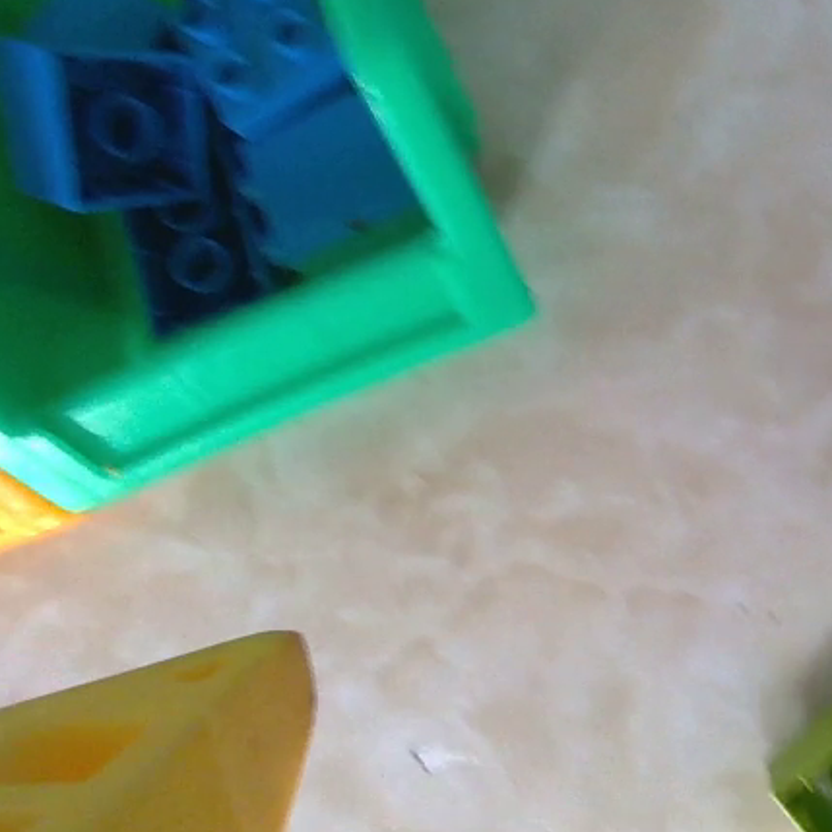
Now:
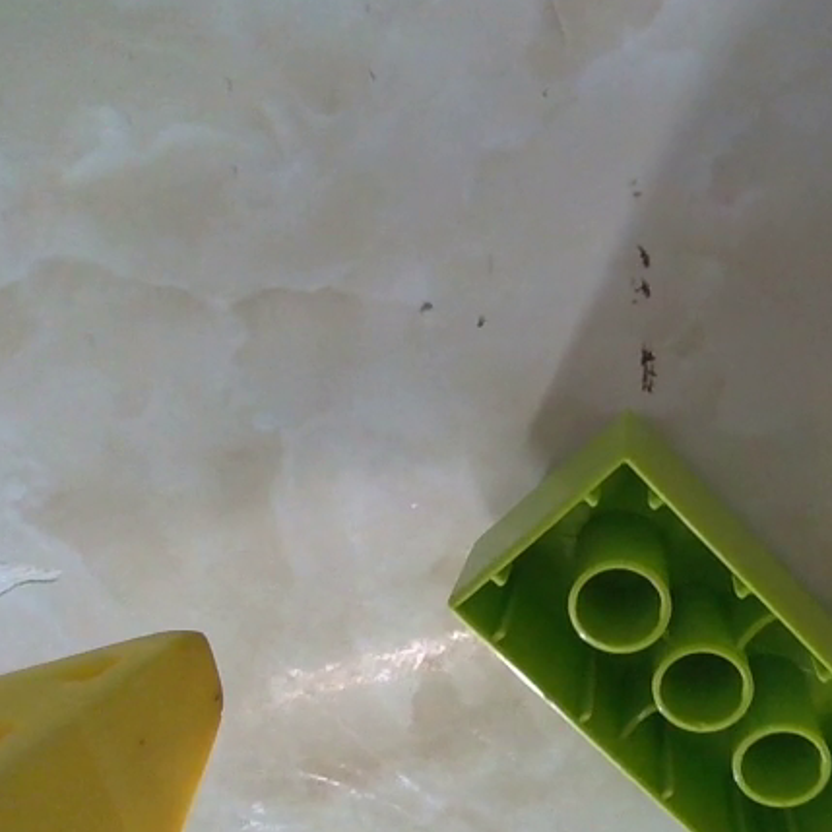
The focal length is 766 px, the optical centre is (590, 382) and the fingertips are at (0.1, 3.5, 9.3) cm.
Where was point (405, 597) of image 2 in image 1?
[707, 797]
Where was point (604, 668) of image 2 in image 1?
out of view
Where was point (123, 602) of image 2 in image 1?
[518, 787]
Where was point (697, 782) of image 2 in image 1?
out of view
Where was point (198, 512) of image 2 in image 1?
[579, 726]
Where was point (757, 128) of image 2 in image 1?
out of view
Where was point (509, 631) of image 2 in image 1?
[807, 819]
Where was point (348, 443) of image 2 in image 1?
[682, 684]
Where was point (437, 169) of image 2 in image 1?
[755, 529]
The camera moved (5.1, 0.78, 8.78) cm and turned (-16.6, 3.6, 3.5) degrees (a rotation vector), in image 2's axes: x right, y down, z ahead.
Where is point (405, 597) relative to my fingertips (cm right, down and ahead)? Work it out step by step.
In image 1: (707, 797)
Lens distortion: small
With the camera's turn undone = (707, 797) rotated by (16.6, -3.6, -3.5) degrees = (665, 535)
Shift in x = 665 − 405 = 260 px
Pixels from centre = 665 − 590 = 75 px
Depth = (focal length × move right − pixels from centre × move ahead) / shift = (766 × 5.1 − 75 × 8.78) / 260 = (3906.6 − 658.5) / 260 = 3248.1 / 260 = 12.5 cm
Right of the camera = (x − centre x) × depth / focal length = (405 − 590) × 12.5 / 766 = -3.0 cm
Down from the camera = (y − centre y) × depth / focal length = (597 − 382) × 12.5 / 766 = 3.5 cm
From the fingertips = (right, down, depth) − fingertips = (-3.0, 3.5, 12.5) − (0.1, 3.5, 9.3) = (-3.1, 0.0, 3.2) cm
Between the fingers? no
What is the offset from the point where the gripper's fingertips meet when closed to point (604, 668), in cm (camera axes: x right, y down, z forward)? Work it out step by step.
In image 1: out of view, so can't triangulate
Depth ≈ 10.5 cm
Right of the camera = (x − centre x) × depth / focal length = (604 − 590) × 10.5 / 766 = 0.2 cm
Down from the camera = (y − centre y) × depth / focal length = (668 − 382) × 10.5 / 766 = 3.9 cm
From the fingertips = (right, down, depth) − fingertips = (0.2, 3.9, 10.5) − (0.1, 3.5, 9.3) = (0.1, 0.4, 1.2) cm
Between the fingers? maybe
